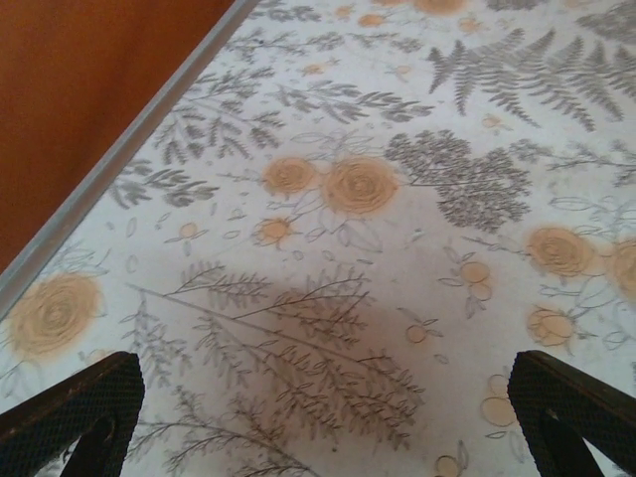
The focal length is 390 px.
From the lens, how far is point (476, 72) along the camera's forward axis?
0.257 metres

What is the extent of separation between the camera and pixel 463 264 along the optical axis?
187 millimetres

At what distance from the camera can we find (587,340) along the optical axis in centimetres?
16.2

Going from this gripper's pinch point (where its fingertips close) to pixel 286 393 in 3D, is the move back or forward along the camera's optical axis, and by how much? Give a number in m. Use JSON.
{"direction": "forward", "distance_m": 0.069}

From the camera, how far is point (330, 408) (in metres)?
0.160

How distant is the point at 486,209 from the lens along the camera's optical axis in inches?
7.92

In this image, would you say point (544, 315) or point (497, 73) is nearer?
point (544, 315)

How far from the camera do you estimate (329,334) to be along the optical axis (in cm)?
17.6

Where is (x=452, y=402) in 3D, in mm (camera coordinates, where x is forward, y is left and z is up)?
(156, -54, -67)

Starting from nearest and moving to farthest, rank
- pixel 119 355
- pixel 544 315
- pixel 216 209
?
pixel 119 355
pixel 544 315
pixel 216 209

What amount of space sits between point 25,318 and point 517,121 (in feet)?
0.964

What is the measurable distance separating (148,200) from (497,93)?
226 millimetres

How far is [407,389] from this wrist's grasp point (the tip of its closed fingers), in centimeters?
8.0

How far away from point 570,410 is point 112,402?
0.307 feet

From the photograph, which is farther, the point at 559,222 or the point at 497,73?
the point at 497,73

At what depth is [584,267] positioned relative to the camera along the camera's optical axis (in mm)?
179

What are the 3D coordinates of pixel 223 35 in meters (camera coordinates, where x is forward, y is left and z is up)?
(0.313, 0.078, 0.165)

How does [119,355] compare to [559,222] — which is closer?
[119,355]

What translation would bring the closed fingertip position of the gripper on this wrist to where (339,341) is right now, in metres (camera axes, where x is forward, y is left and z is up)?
(0.078, -0.008, -0.014)

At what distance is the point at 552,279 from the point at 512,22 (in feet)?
0.683

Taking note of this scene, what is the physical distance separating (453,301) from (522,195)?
74 millimetres

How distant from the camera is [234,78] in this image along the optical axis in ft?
0.924

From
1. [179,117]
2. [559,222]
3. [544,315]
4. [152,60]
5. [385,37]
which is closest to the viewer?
[544,315]

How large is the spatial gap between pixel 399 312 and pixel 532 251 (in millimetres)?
72

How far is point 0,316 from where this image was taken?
20.1 cm

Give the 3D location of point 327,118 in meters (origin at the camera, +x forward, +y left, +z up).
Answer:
(0.249, -0.006, 0.076)

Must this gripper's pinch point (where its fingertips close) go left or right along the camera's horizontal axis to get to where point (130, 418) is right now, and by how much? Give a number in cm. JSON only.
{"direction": "left", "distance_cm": 4.6}
